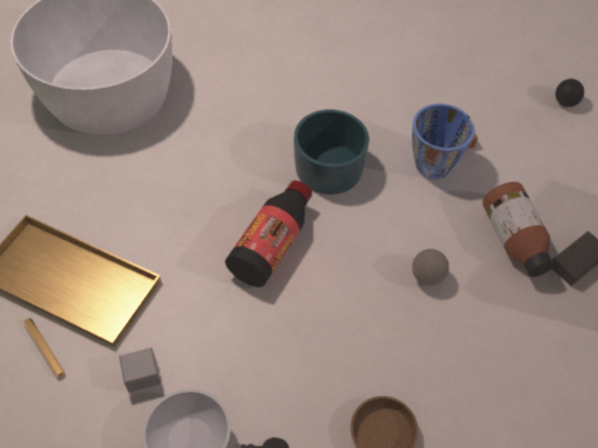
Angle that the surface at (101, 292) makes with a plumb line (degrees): 90
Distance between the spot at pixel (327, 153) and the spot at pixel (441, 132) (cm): 14.3
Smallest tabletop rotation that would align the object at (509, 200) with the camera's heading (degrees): 17
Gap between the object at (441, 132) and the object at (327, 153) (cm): 5.1
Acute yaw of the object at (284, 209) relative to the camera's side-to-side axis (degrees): 62
